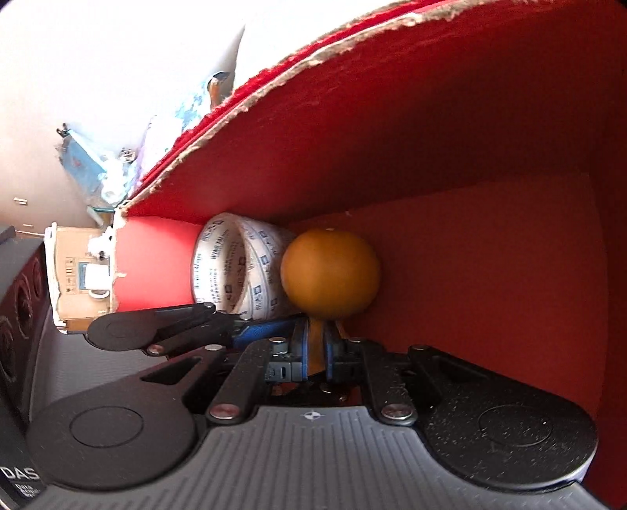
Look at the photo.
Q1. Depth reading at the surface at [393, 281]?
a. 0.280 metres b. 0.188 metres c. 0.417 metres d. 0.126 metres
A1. b.

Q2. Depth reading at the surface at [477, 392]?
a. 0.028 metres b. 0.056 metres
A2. b.

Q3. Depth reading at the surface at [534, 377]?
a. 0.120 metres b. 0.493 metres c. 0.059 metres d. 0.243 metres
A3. a.

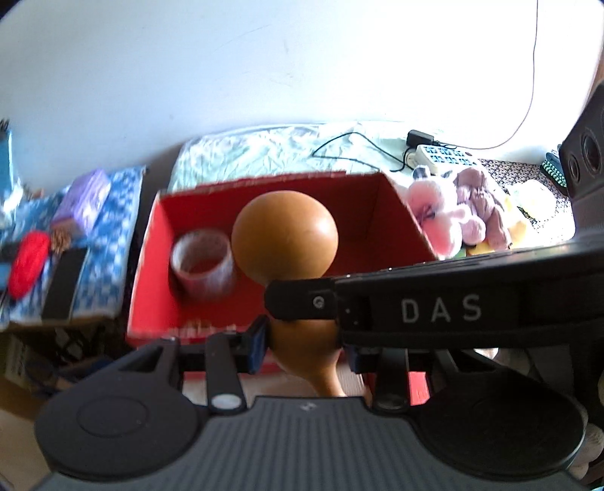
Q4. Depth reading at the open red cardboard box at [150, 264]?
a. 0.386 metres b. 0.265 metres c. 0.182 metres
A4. b.

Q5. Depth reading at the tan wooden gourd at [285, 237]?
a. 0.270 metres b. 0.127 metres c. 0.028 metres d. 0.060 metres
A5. b.

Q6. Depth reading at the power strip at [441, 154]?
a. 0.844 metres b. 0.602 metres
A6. b.

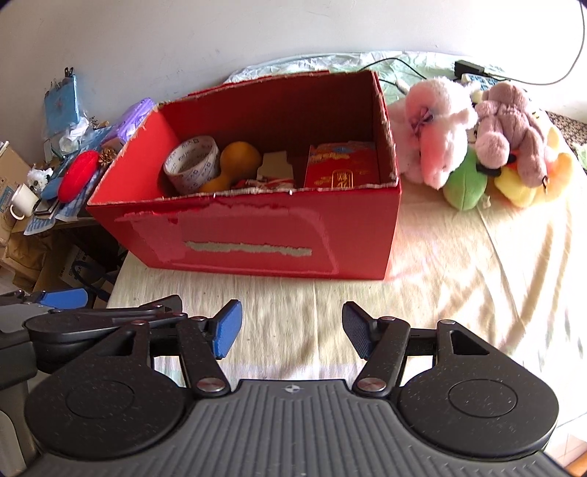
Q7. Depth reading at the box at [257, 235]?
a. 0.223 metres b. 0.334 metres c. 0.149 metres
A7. a.

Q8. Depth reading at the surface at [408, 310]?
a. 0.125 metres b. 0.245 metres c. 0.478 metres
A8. b.

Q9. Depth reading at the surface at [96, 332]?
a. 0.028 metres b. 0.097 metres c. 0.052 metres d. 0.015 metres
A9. b.

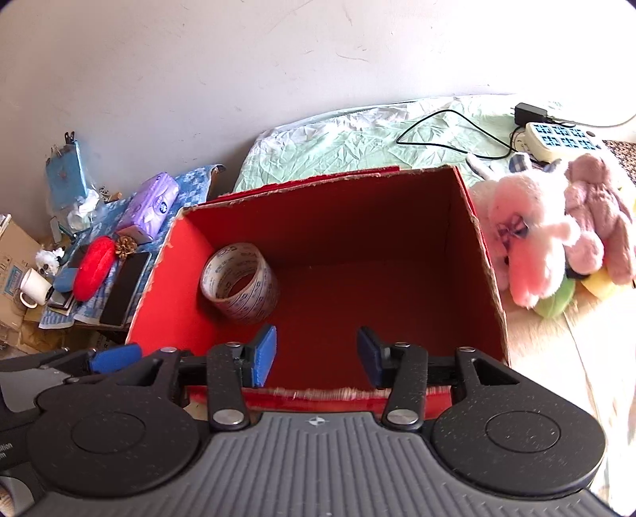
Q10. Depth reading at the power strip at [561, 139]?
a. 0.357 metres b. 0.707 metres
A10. a.

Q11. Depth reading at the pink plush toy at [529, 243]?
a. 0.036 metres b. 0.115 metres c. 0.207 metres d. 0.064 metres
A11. c.

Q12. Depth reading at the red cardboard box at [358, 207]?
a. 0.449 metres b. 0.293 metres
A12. b.

